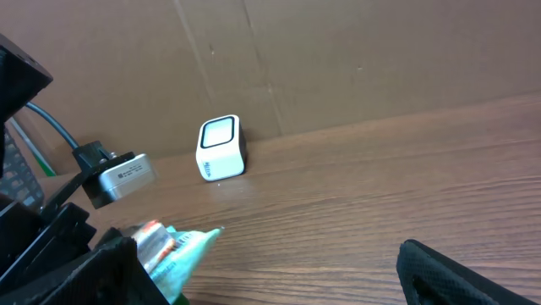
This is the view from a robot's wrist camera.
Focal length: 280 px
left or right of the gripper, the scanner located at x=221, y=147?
left
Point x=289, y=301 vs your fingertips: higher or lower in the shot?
lower
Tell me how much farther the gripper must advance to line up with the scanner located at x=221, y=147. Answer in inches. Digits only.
16.1
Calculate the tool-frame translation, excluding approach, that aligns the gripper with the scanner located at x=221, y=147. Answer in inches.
left: 3.6; down: 5.6
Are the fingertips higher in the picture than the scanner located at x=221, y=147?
no
